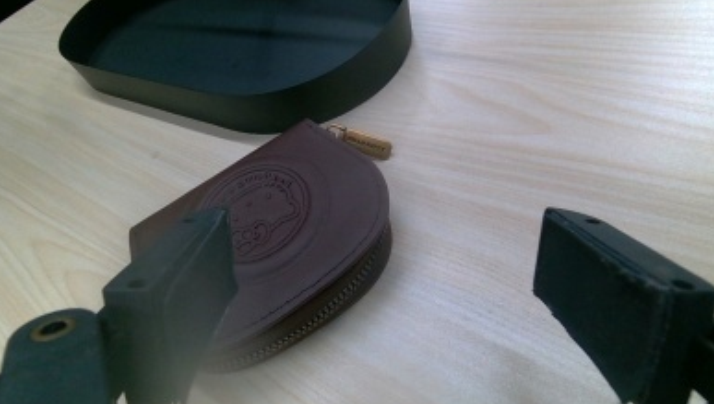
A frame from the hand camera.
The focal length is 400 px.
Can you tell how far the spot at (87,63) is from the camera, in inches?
Depth: 13.1 inches.
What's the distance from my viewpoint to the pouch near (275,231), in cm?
Around 15.7 centimetres.
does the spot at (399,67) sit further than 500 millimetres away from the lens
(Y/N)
N
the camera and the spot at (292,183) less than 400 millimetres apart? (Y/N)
Y
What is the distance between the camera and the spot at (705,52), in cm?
It's about 19.5 centimetres away.
